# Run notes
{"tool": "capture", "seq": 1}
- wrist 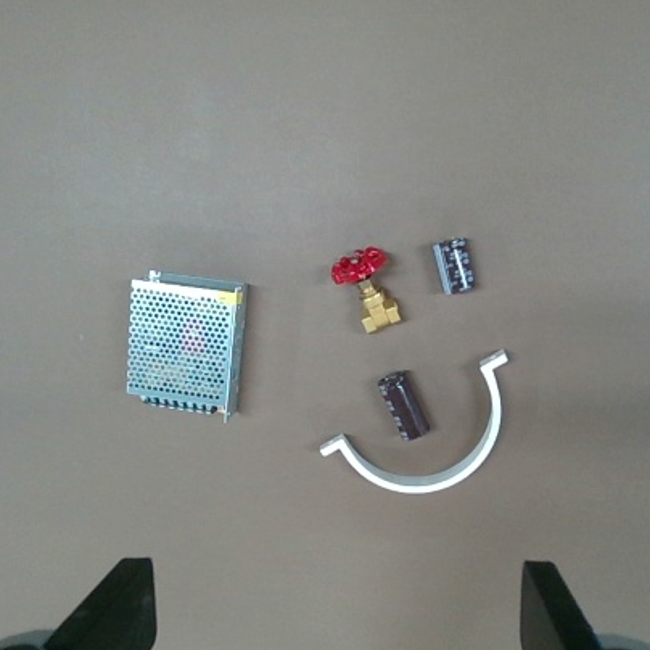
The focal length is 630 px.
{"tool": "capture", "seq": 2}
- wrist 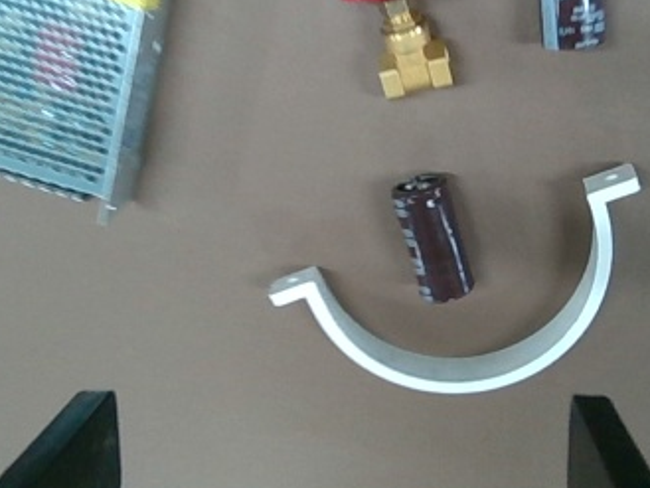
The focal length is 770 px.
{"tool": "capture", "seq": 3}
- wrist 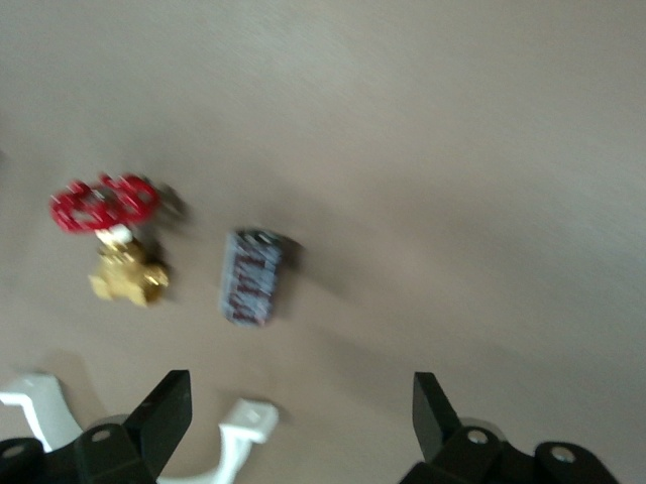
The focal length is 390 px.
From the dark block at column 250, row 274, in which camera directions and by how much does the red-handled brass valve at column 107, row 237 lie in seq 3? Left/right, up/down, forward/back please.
8.1 cm to the left, 1.9 cm up, 1.2 cm forward
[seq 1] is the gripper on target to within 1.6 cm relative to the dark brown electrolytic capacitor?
no
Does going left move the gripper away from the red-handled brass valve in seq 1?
yes
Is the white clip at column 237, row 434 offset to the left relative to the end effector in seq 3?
yes
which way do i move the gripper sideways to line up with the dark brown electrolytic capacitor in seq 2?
right
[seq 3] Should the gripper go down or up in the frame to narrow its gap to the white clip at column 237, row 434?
down
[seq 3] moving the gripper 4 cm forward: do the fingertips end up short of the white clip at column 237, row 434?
yes
